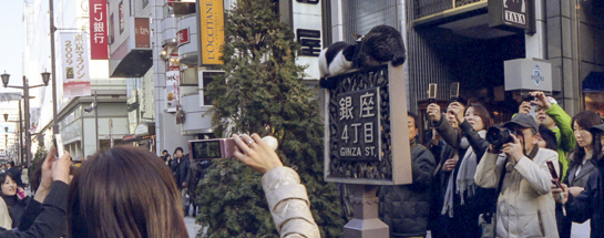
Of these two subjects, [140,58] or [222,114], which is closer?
[222,114]

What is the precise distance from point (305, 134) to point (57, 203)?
2540 millimetres

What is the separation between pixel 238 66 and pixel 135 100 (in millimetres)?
46464

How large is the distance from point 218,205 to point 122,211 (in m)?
3.08

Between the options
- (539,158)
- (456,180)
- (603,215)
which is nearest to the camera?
(603,215)

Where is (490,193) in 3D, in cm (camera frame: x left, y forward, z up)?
(-164, 588, -65)

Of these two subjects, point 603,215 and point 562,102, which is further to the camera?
point 562,102

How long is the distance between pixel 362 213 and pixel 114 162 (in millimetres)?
2653

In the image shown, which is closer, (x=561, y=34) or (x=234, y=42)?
(x=234, y=42)

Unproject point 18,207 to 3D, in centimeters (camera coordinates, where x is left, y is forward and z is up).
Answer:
(258, 587, -80)

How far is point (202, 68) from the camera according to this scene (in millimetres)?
22102

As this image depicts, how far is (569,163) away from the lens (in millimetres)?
6046

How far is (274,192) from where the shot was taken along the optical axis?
2031 mm

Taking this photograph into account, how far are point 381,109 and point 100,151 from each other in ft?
7.63

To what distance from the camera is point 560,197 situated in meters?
4.92

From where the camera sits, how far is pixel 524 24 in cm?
1284

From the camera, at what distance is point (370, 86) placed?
3.98m

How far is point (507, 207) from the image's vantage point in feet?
16.7

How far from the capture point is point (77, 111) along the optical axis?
72.7 m

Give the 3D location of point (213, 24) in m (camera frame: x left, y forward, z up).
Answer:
(2.81, 20.97, 2.96)

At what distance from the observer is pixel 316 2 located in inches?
630

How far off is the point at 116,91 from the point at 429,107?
57.3 metres

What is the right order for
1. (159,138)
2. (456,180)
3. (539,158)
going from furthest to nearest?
(159,138) > (456,180) > (539,158)
